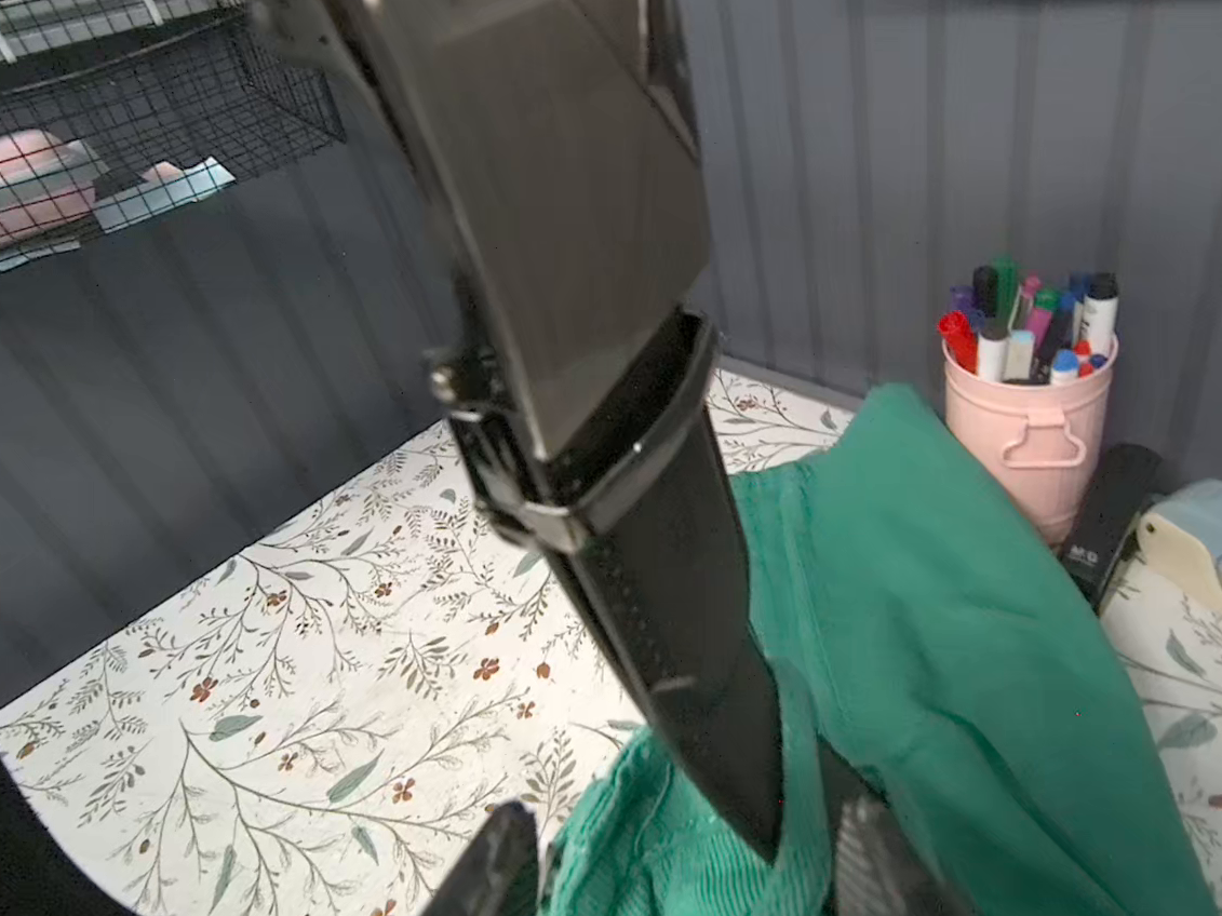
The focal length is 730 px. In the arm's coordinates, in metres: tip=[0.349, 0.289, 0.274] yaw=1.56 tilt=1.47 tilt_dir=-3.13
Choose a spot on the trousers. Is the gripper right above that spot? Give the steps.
Trousers: at (936, 646)
Spot straight below the gripper: below the image
Error right in the image ≈ 0.093 m
Error up in the image ≈ 0.221 m
Image right, in the arm's axes = (cos(yaw), sin(yaw)) = (cos(1.56), sin(1.56)) = (0.011, 1.000)
Image up, in the arm's axes = (-sin(yaw), cos(yaw)) = (-1.000, 0.011)
Move = error right × image right + error up × image up = 0.093 × (0.011, 1.000) + 0.221 × (-1.000, 0.011) = (-0.220, 0.095) m
Target = tip + move = (0.349, 0.289) + (-0.220, 0.095) = (0.129, 0.384) m
Length of the move = √((-0.220)² + 0.095²) = 0.240 m
Lined up (within 0.02 m)? 0.240 ≥ 0.02, so no
